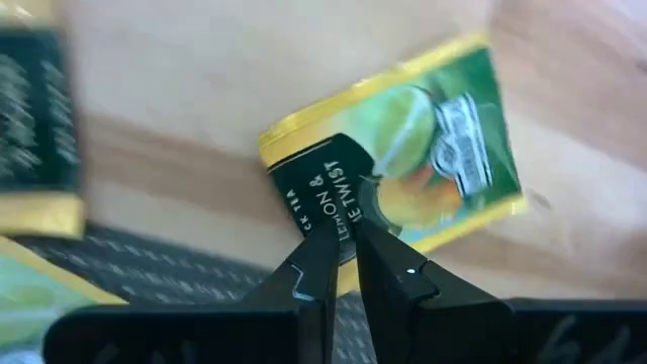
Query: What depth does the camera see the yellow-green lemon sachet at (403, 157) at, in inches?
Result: 4.1 in
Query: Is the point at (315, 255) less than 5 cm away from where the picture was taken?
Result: No
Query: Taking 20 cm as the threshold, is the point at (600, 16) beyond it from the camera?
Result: No
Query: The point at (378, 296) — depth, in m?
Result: 0.082 m
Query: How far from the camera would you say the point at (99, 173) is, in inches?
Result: 3.6 in
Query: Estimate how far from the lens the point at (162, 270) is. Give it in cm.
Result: 10.3 cm
